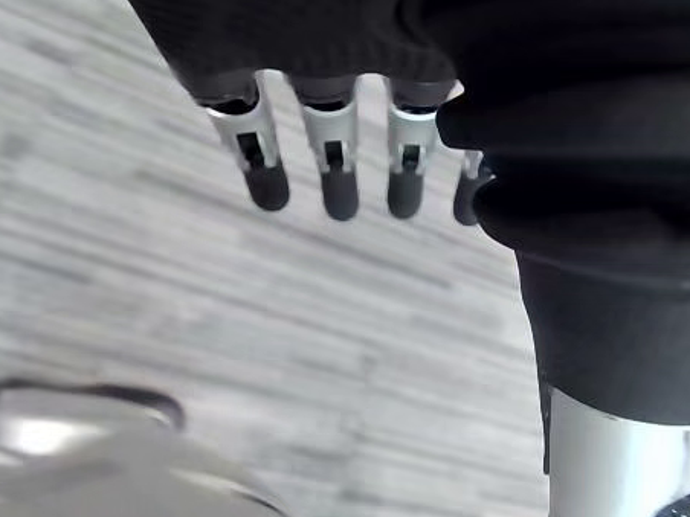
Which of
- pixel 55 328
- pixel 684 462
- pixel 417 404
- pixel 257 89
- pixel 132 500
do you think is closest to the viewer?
pixel 684 462

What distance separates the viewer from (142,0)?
8.8cm

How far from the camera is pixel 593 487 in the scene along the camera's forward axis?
0.085m

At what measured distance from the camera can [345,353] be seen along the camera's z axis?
59.1 cm

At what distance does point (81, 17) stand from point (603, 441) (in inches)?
25.90

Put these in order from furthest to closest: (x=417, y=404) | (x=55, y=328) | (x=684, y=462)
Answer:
(x=417, y=404) > (x=55, y=328) > (x=684, y=462)

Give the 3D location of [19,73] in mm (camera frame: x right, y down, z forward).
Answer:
(-341, -191, 534)

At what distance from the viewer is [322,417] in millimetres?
572

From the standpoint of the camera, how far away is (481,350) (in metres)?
0.646

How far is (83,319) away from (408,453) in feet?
1.381

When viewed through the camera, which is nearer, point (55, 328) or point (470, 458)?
point (55, 328)

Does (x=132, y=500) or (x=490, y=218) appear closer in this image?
(x=490, y=218)

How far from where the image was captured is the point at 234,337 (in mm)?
554

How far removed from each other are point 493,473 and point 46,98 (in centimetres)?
71.9

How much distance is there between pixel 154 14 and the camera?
0.091m

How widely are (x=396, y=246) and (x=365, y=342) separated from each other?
0.451ft

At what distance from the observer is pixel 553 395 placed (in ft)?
0.284

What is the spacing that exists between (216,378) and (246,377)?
0.113ft

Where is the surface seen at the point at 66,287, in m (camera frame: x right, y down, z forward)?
(-0.291, 0.033, 0.510)

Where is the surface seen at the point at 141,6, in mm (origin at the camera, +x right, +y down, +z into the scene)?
(-36, -44, 90)

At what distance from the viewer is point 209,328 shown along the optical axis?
0.546 meters

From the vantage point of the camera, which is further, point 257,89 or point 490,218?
point 257,89

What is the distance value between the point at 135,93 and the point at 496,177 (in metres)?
0.577
